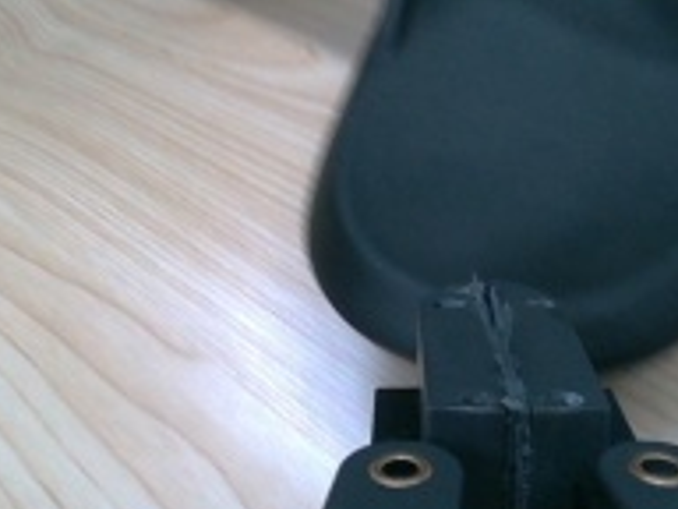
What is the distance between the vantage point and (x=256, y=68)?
0.247m

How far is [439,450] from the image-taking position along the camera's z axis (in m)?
0.072

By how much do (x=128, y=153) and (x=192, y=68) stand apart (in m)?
0.037

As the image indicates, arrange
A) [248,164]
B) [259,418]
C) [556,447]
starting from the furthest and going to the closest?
[248,164] → [259,418] → [556,447]

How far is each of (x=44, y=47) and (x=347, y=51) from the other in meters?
0.108

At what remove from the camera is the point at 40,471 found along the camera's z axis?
0.583ft

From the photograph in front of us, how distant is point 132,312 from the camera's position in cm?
19.9

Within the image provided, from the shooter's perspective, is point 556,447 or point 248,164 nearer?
point 556,447

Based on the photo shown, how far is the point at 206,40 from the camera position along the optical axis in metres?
0.261

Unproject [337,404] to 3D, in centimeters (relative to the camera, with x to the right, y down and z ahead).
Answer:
(0.0, 3.3, 17.0)

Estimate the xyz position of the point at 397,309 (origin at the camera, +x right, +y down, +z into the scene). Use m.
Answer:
(0.008, 0.008, 0.108)

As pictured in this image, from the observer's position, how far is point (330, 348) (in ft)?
0.589

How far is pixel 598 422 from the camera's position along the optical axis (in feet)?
0.239

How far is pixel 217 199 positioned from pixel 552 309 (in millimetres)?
139

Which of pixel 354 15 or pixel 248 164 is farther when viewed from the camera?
pixel 354 15

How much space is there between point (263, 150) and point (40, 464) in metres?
0.101

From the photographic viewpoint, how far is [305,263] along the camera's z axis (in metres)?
0.196

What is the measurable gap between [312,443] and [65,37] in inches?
7.20

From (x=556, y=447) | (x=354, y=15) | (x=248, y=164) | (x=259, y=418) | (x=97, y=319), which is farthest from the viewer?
(x=354, y=15)

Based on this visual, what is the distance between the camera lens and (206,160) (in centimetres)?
22.7

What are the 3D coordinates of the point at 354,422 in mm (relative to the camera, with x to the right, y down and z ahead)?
(4, 37, 166)

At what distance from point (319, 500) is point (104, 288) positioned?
0.279ft
